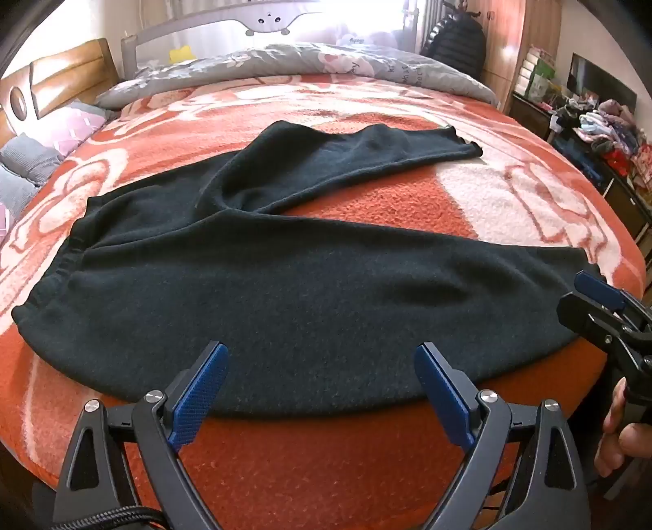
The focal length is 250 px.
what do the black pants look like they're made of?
They look like a soft, thick knit or fleece-type fabric.
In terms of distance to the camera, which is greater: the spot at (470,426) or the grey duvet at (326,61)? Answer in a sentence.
Between the spot at (470,426) and the grey duvet at (326,61), the more distant from the lens is the grey duvet at (326,61).
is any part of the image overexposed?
Yes, the window area at the top.
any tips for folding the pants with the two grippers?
Straighten the bent leg first, then lay one leg over the other and fold from the cuffs toward the waistband.
